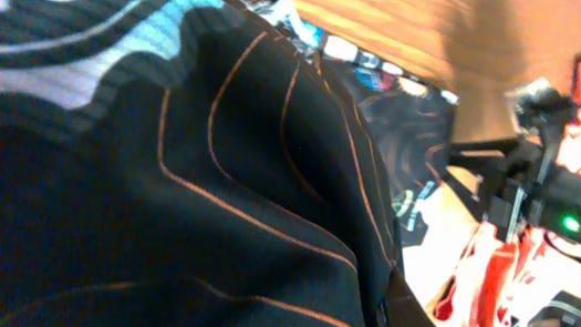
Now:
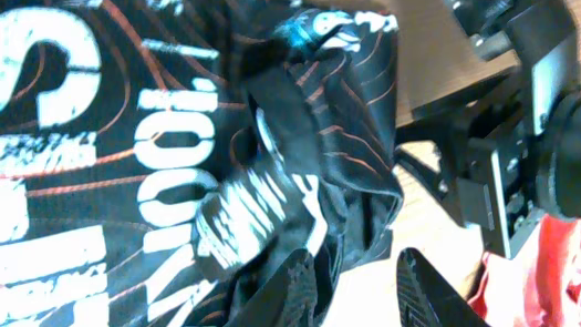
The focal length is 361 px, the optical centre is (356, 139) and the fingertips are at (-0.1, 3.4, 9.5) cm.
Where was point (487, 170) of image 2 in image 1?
[512, 195]
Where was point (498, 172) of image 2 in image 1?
[518, 198]
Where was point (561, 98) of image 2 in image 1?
[552, 167]
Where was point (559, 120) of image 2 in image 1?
[550, 178]
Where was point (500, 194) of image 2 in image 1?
[515, 209]
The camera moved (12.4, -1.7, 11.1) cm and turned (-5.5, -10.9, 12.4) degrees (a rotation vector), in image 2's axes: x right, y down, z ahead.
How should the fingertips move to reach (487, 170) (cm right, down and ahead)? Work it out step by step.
In image 1: (512, 195)
Lens distortion: small
Corrected for the turn = (512, 195) rotated by (5.5, 10.9, -12.4) degrees = (606, 118)
Parallax in x = 606 - 487 = 119 px
Pixels from centre = 606 - 356 = 250 px
Depth = (focal length · move right - pixels from centre · move ahead) / parallax = (361 · 12.4 - 250 · 11.1) / 119 = (4476.4 - 2775) / 119 = 1701.4 / 119 = 14.3 cm
Right of the camera = (x - centre x) · depth / focal length = (487 - 356) · 14.3 / 361 = 5.2 cm
Down from the camera = (y - centre y) · depth / focal length = (170 - 139) · 14.3 / 361 = 1.2 cm
From the fingertips = (right, down, depth) - fingertips = (5.2, 1.2, 14.3) - (-0.1, 3.4, 9.5) = (5.3, -2.2, 4.8) cm
Between the fingers? no
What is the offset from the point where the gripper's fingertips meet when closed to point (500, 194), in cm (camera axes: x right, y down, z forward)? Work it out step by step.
In image 1: (515, 209)
Lens distortion: small
Corrected for the turn = (515, 209) rotated by (5.5, 10.9, -12.4) degrees = (612, 132)
Parallax in x = 612 - 500 = 112 px
Pixels from centre = 612 - 356 = 256 px
Depth = (focal length · move right - pixels from centre · move ahead) / parallax = (361 · 12.4 - 256 · 11.1) / 112 = (4476.4 - 2841.6) / 112 = 1634.8 / 112 = 14.6 cm
Right of the camera = (x - centre x) · depth / focal length = (500 - 356) · 14.6 / 361 = 5.8 cm
Down from the camera = (y - centre y) · depth / focal length = (194 - 139) · 14.6 / 361 = 2.2 cm
From the fingertips = (right, down, depth) - fingertips = (5.8, 2.2, 14.6) - (-0.1, 3.4, 9.5) = (5.9, -1.2, 5.1) cm
Between the fingers? no
